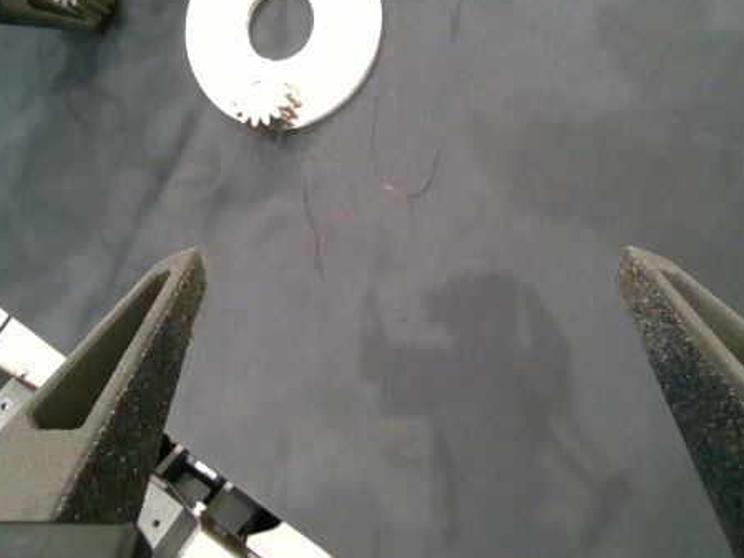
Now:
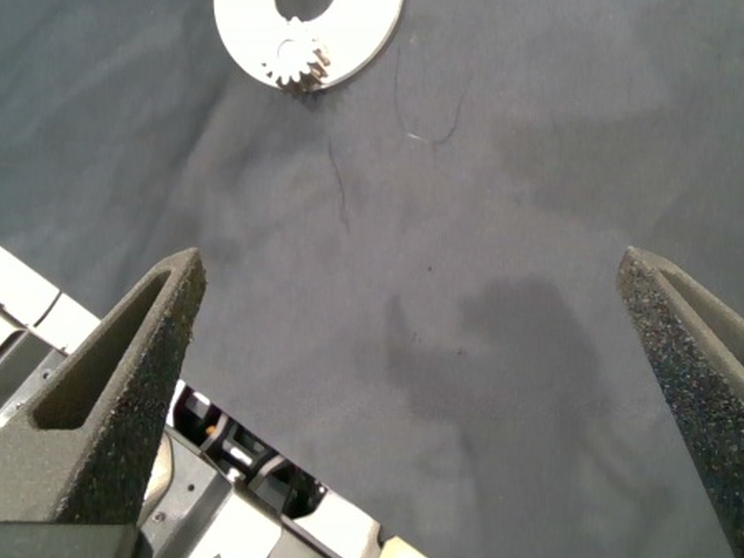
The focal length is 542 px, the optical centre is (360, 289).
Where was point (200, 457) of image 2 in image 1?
[166, 492]
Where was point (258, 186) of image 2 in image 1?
[230, 229]
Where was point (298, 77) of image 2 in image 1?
[268, 120]
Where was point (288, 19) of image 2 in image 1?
[261, 57]
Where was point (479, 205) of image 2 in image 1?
[452, 260]
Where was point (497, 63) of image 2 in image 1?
[474, 120]
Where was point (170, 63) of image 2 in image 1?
[140, 96]
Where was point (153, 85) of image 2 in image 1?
[123, 118]
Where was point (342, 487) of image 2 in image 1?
[311, 531]
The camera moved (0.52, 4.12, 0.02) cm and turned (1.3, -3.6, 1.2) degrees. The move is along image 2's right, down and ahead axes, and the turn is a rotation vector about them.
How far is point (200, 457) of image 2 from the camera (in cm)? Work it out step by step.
Same point in image 1: (166, 492)
Lens distortion: small
With the camera's turn undone = (166, 492) rotated by (-1.3, 3.6, -1.2) degrees = (206, 506)
Parallax in y = 506 − 457 = 49 px
Pixels from centre = 506 − 289 = 217 px
Depth = (focal length × move down − pixels from centre × move ahead) ÷ parallax = (542 × 4.12 − 217 × 0.02) ÷ 49 = (2233.04 − 4.34) ÷ 49 = 2228.7 ÷ 49 = 45.5 cm
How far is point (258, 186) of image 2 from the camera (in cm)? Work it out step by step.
Same point in image 1: (230, 229)
Lens distortion: small
With the camera's turn undone = (230, 229) rotated by (-1.3, 3.6, -1.2) degrees = (265, 244)
Parallax in y = 244 − 186 = 58 px
Pixels from centre = 244 − 289 = -45 px
Depth = (focal length × move down − pixels from centre × move ahead) ÷ parallax = (542 × 4.12 − (-45) × 0.02) ÷ 58 = (2233.04 − (-0.9)) ÷ 58 = 2233.94 ÷ 58 = 38.5 cm
